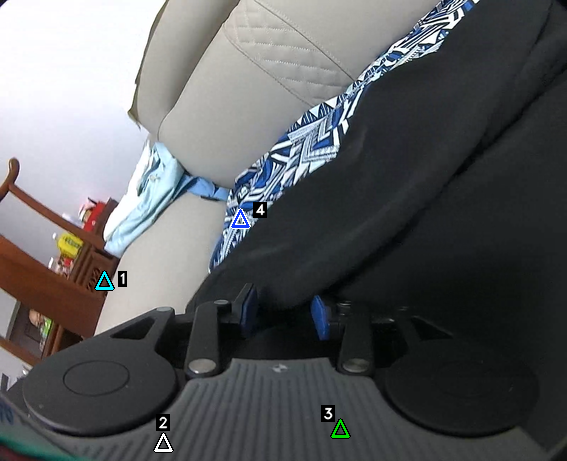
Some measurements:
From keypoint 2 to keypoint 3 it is 32 mm.
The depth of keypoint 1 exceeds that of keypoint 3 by 950 mm.
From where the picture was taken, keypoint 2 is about 32 mm away.
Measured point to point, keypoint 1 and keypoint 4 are 980 mm apart.
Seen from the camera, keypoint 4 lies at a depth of 390 mm.
